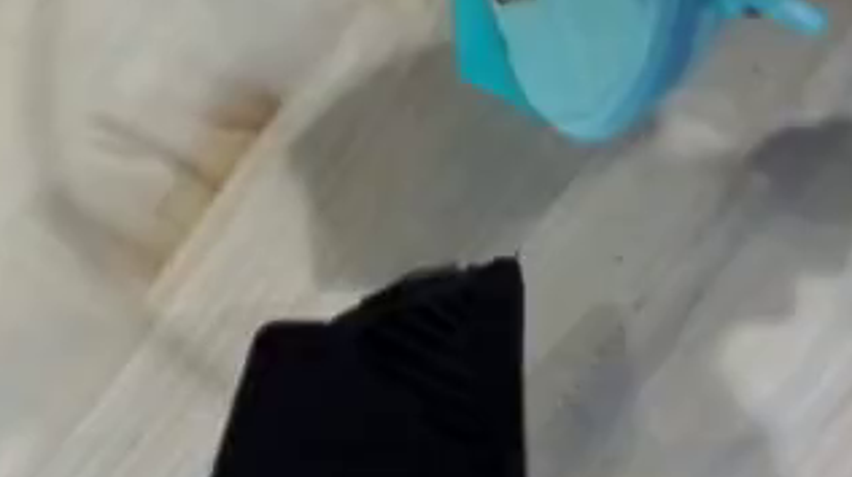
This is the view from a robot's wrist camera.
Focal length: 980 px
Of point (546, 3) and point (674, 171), point (674, 171) is lower.
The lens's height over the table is 32.7 centimeters.
